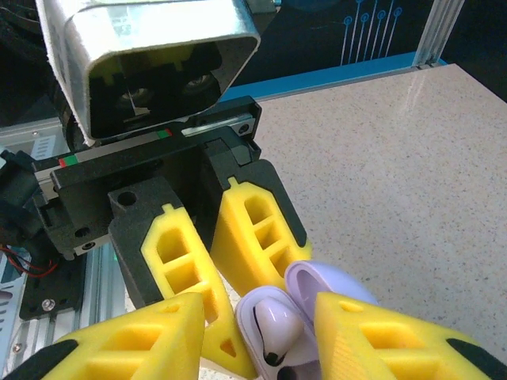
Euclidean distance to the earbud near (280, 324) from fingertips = 0.3 in
